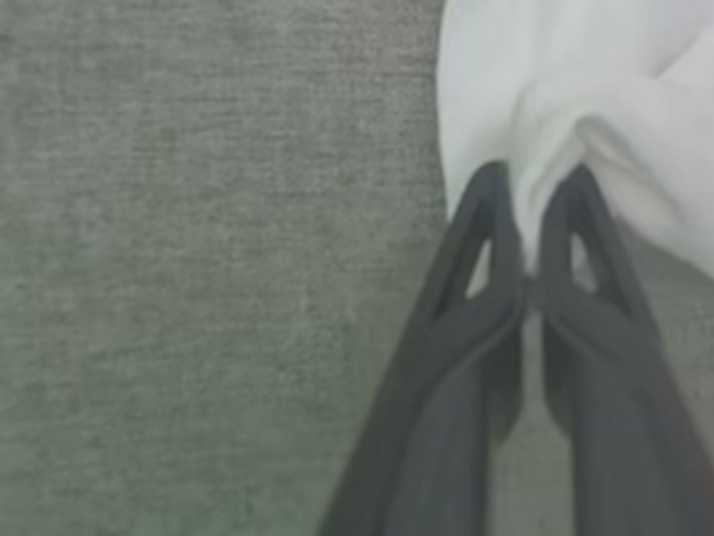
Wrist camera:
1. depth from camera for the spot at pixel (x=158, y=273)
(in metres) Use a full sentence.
The spot at pixel (x=158, y=273) has a depth from the camera of 0.131 m.
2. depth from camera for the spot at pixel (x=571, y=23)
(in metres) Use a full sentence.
The spot at pixel (x=571, y=23) has a depth from the camera of 0.121 m.
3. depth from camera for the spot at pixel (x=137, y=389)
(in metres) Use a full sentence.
The spot at pixel (x=137, y=389) has a depth from the camera of 0.131 m.
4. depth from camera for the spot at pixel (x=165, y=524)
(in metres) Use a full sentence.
The spot at pixel (x=165, y=524) has a depth from the camera of 0.132 m.
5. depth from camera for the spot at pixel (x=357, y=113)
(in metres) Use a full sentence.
The spot at pixel (x=357, y=113) has a depth from the camera of 0.131 m.
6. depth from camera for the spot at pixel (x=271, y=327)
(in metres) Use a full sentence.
The spot at pixel (x=271, y=327) has a depth from the camera of 0.131 m.
